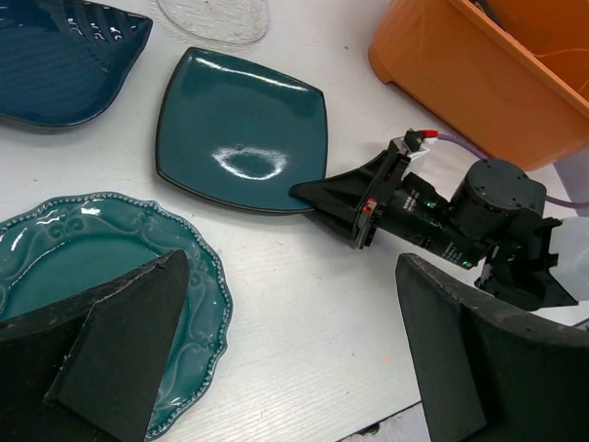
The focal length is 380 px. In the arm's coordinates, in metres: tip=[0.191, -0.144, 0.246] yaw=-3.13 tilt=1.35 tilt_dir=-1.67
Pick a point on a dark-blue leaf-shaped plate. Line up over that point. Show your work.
Dark-blue leaf-shaped plate: at (70, 49)
Spot straight below the gripper: (186, 332)
Error right in the picture ≈ -0.147 m
Error up in the picture ≈ 0.251 m
Picture right, in the arm's axes = (cos(yaw), sin(yaw)) = (cos(-3.13), sin(-3.13)) = (-1.000, -0.012)
Picture up, in the arm's axes = (-sin(yaw), cos(yaw)) = (0.012, -1.000)
Move = error right × picture right + error up × picture up = -0.147 × (-1.000, -0.012) + 0.251 × (0.012, -1.000) = (0.150, -0.249) m
Goal = tip + move = (0.191, -0.144) + (0.150, -0.249) = (0.341, -0.393) m
Length of the move = √(0.150² + (-0.249)²) = 0.291 m
Lined up already (within 0.02 m)? 0.291 ≥ 0.02, so no
